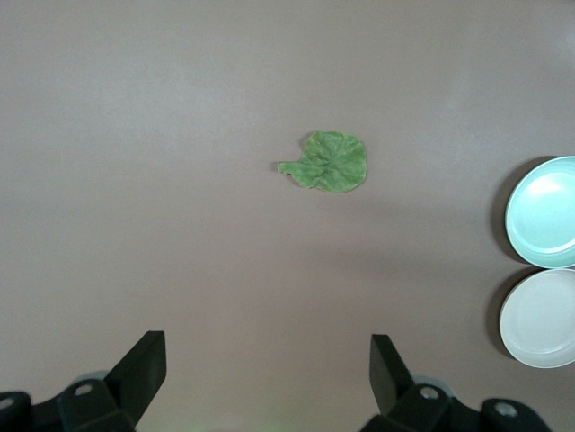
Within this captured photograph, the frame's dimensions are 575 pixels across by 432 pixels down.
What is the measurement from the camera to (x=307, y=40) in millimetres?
563

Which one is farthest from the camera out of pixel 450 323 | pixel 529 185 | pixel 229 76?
pixel 450 323

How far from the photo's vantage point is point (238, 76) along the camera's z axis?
57.1 cm

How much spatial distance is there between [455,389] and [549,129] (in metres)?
0.51

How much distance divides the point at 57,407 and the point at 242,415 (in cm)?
67.8

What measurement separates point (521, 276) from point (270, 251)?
46.9 centimetres

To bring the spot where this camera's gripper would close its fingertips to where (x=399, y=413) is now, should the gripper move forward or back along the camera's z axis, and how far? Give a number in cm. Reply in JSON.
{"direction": "back", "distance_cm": 6.9}

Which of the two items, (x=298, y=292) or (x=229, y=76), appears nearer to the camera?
(x=229, y=76)

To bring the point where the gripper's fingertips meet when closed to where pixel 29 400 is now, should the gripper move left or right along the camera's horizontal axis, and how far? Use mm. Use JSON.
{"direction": "left", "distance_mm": 67}

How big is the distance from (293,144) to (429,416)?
20.96 inches

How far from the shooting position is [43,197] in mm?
602

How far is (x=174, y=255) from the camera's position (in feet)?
2.05

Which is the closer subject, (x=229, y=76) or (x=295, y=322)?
(x=229, y=76)

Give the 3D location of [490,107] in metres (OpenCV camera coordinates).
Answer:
(0.339, -0.190, 0.586)

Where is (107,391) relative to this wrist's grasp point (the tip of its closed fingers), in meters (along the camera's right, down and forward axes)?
(-0.045, -0.010, -0.059)

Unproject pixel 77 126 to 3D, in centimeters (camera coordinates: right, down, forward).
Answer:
(-35.8, -15.7, 58.1)

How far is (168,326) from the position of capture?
651mm

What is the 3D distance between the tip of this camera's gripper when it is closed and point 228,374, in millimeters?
571

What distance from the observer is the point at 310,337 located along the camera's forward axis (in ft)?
2.17

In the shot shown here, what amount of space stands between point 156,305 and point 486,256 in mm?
615

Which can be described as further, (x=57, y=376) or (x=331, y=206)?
(x=57, y=376)

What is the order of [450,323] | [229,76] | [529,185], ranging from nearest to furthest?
[229,76]
[529,185]
[450,323]

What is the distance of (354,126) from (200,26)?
297mm

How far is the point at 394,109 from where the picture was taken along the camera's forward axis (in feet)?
1.92

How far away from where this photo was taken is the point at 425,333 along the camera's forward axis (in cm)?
66.2

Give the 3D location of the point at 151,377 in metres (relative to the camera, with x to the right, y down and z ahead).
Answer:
(-0.054, 0.062, 0.135)

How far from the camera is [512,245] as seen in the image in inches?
23.90
